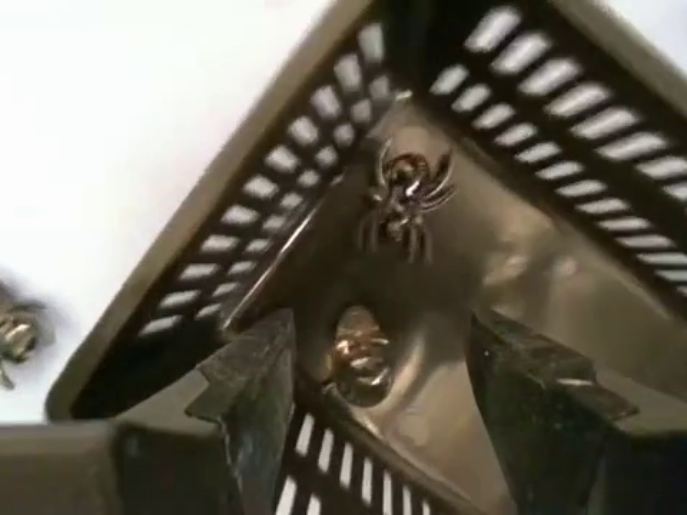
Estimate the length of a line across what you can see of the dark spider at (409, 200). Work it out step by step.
Physical size: about 1.8 cm
Endpoints: (370, 190), (435, 208)
Size in pixels = sqrt((435 - 370)^2 + (208 - 190)^2) = 67 px
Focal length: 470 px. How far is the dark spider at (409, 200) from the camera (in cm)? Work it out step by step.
Depth = focal length * physical size / size in pixels = 470 * 1.8 / 67 = 12.6 cm
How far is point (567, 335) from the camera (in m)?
0.13
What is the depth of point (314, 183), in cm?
11.8
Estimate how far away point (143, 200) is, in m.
0.13
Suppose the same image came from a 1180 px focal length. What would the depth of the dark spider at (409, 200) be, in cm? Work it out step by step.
Depth = focal length * physical size / size in pixels = 1180 * 1.8 / 67 = 31.7 cm
